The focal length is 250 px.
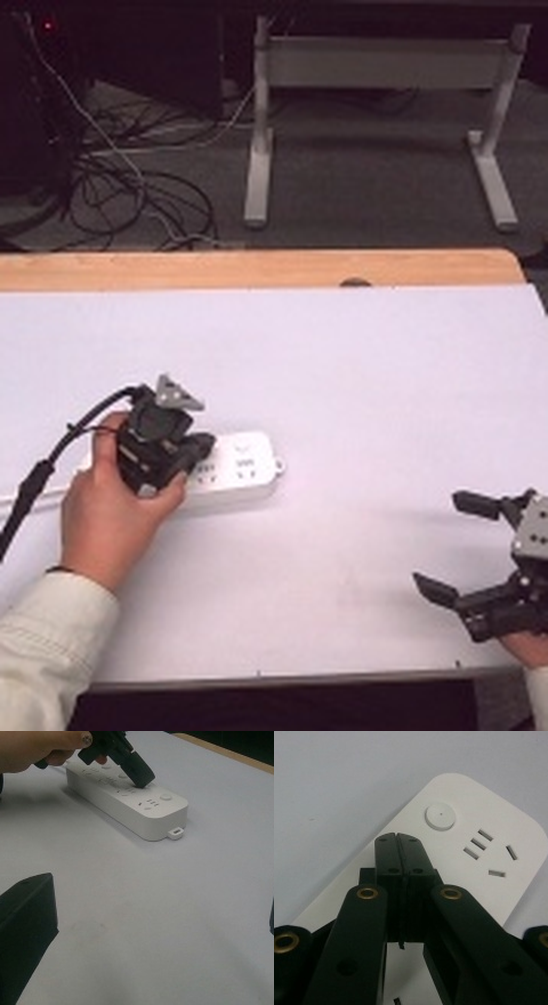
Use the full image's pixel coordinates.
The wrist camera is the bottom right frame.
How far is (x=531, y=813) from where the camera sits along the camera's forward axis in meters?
0.176

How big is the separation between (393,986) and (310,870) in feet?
0.256

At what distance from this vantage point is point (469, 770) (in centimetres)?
18.3

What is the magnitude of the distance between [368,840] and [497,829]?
2.80 inches

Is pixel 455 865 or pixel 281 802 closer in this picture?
pixel 455 865

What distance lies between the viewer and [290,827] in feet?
0.474

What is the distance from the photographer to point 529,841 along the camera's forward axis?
0.130m

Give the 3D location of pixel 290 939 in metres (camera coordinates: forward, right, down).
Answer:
(0.058, -0.030, 0.018)

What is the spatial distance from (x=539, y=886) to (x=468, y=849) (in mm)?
61

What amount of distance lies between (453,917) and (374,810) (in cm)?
10.9

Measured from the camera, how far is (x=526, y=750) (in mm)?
198

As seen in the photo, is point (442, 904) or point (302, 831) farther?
point (302, 831)

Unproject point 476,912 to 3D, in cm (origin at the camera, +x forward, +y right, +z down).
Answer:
(7.0, 1.8, 1.2)

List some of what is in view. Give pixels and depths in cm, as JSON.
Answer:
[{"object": "power strip", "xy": [483, 873], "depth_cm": 12.0}, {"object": "round button", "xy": [441, 817], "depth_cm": 12.6}]

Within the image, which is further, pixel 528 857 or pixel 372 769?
pixel 372 769

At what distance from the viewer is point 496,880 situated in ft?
0.392

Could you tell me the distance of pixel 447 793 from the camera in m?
0.134

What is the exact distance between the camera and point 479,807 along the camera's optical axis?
0.438 ft
